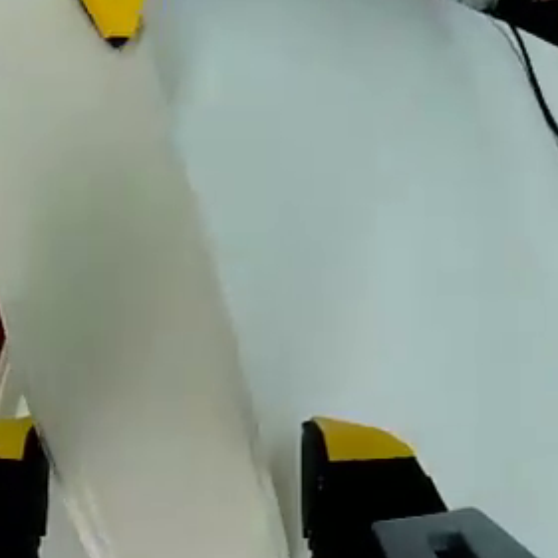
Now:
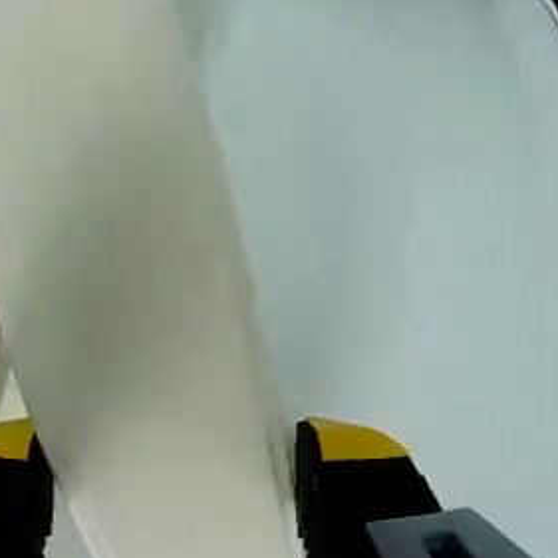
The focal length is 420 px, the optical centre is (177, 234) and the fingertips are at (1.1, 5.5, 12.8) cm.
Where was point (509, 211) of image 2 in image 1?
[469, 228]
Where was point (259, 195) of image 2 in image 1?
[233, 228]
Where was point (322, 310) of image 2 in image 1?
[296, 328]
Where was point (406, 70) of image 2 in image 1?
[366, 105]
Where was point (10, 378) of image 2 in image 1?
[21, 401]
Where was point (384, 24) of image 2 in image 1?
[345, 63]
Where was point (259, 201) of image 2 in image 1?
[233, 234]
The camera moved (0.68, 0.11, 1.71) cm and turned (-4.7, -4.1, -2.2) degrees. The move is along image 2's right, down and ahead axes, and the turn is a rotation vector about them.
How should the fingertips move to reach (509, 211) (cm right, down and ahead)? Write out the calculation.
Same point in image 1: (469, 228)
Lens distortion: too large to triangulate
Depth by eye ~ 16.2 cm
Right of the camera ~ 16.7 cm
Down from the camera ~ -1.1 cm
From the fingertips = (right, down, depth) - fingertips = (16.7, -1.1, 16.2) - (1.1, 5.5, 12.8) = (15.6, -6.6, 3.4) cm
Between the fingers? no
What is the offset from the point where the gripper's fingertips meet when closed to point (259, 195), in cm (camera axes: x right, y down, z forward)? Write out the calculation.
Same point in image 1: (233, 228)
Lens distortion: small
Corrected for the turn = (233, 228) rotated by (4.7, 4.1, 2.2) degrees = (265, 196)
Disparity in x = 265 - 259 = 6 px, too small to triangulate
Depth by eye ~ 17.3 cm
Right of the camera = (x - centre x) * depth / focal length = (259 - 177) * 17.3 / 420 = 3.4 cm
Down from the camera = (y - centre y) * depth / focal length = (195 - 234) * 17.3 / 420 = -1.6 cm
From the fingertips = (right, down, depth) - fingertips = (3.4, -1.6, 17.3) - (1.1, 5.5, 12.8) = (2.3, -7.1, 4.5) cm
Between the fingers? no
